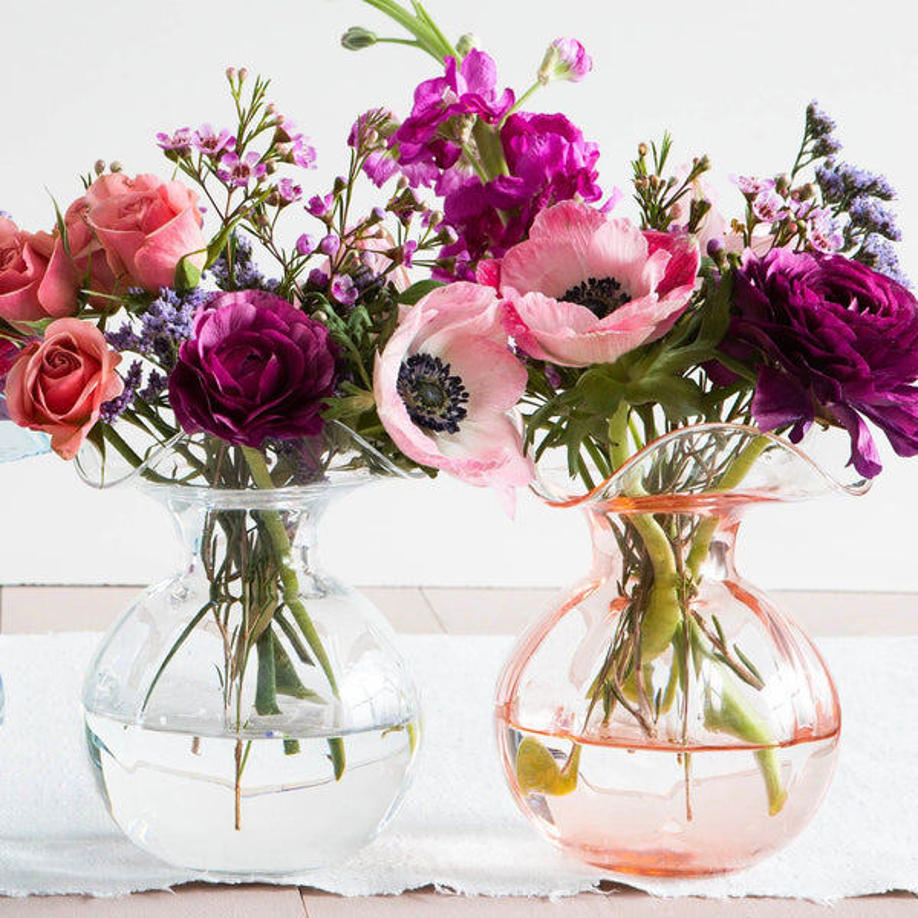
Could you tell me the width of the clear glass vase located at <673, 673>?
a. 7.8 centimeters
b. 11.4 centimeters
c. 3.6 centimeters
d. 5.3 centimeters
b. 11.4 centimeters
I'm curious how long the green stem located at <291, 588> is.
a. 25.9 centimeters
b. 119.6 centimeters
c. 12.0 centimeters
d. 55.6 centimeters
c. 12.0 centimeters
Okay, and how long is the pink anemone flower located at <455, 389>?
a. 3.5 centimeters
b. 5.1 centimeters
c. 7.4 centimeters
c. 7.4 centimeters
